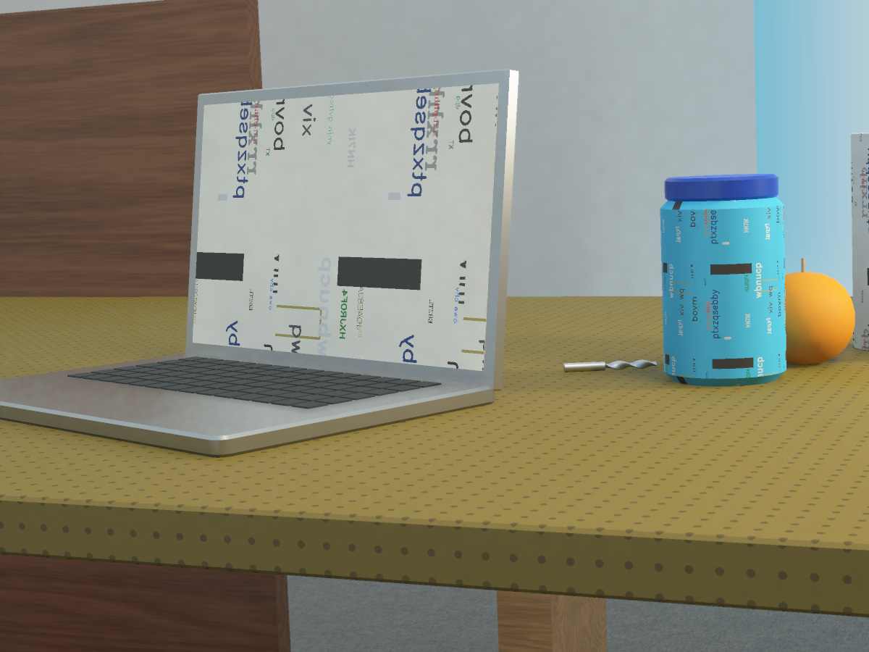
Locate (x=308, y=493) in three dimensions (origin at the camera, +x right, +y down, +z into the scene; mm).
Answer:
(-61, 81, 792)

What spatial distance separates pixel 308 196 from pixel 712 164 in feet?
17.40

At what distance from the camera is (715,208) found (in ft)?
3.46

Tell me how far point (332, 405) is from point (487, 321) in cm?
12.2

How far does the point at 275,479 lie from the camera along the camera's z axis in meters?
0.83

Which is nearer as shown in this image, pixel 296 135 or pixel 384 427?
pixel 384 427

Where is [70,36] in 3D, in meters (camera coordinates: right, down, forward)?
(-0.508, -0.404, 2.300)

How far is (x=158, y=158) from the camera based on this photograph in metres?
2.27

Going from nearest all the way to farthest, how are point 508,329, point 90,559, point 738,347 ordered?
point 90,559 → point 738,347 → point 508,329

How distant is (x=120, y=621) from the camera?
2383mm

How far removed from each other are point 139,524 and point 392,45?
449.1 cm

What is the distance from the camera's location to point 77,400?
1045 mm

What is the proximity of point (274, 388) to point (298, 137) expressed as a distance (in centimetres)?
21.4

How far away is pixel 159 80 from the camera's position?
225.3cm

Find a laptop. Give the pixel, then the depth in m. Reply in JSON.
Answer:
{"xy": [322, 272], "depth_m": 1.156}

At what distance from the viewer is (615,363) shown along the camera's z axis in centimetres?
116.8

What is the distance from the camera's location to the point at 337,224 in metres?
1.15

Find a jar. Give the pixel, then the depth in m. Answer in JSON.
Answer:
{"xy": [723, 279], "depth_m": 1.060}

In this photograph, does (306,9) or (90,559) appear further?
(306,9)
